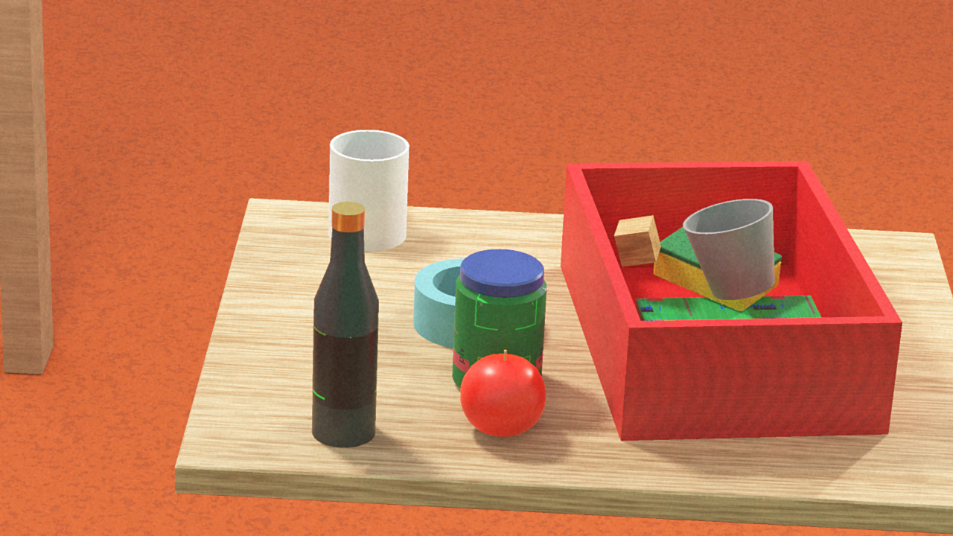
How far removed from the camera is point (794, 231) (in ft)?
9.084

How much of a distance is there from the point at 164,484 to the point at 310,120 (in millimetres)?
1395

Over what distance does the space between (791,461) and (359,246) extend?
0.454 m

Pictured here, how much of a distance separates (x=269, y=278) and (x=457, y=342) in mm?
308

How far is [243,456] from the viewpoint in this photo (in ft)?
7.834

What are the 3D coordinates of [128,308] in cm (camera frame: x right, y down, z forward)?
(-56.9, 6.6, 423.6)

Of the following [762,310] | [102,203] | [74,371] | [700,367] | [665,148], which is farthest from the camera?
[665,148]

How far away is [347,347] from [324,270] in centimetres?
39.3

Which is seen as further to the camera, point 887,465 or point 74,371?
point 74,371

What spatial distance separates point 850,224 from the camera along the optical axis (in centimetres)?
465.4

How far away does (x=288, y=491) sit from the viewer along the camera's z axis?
7.792 feet

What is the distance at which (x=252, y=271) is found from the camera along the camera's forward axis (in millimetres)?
2741

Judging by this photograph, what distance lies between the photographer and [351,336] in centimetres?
236.1

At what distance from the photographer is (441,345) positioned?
2604 mm

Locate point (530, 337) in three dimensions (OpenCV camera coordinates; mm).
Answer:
(52, 67, 2481)

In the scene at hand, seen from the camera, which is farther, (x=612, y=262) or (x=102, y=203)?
(x=102, y=203)

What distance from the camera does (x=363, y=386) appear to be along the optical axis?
7.840 feet
